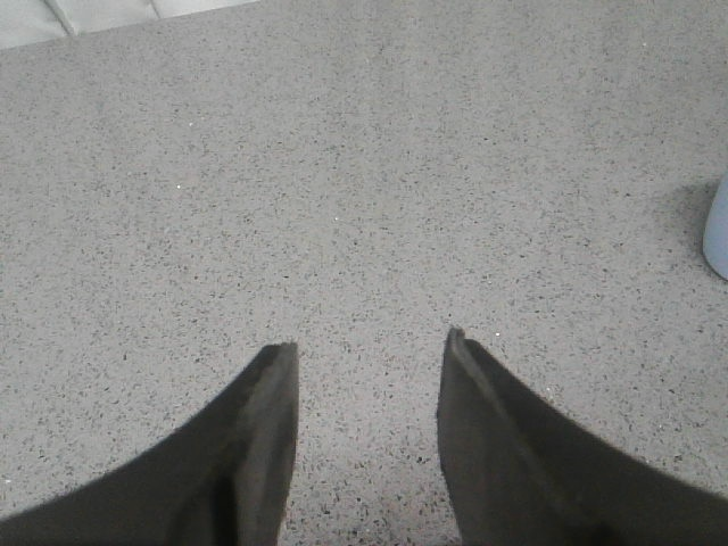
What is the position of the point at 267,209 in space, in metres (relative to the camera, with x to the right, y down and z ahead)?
(-0.075, -0.029, 0.430)

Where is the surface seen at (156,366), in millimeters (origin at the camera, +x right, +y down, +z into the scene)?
(-133, 76, 359)

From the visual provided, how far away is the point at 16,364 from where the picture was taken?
369mm

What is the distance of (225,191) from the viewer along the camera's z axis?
0.444 metres

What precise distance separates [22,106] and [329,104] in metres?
0.294

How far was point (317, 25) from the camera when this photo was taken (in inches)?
22.44

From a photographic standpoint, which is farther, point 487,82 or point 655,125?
point 487,82

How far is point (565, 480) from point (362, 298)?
0.309 metres

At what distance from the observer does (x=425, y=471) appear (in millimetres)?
308

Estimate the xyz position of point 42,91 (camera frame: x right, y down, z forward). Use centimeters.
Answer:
(-31.0, -15.0, 54.1)

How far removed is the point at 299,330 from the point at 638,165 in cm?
28.1

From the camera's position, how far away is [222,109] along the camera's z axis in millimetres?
504

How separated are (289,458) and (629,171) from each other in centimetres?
39.2

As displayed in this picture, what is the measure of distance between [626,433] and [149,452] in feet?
0.991

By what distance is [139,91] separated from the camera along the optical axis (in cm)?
52.9

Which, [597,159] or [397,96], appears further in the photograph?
[397,96]

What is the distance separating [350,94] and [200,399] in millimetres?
293

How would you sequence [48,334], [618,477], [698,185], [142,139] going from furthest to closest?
[142,139], [698,185], [48,334], [618,477]

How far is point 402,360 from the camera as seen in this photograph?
1.138ft

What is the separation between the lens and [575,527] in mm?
61

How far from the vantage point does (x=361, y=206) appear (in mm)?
424

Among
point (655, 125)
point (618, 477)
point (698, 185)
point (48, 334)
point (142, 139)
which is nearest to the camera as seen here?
point (618, 477)
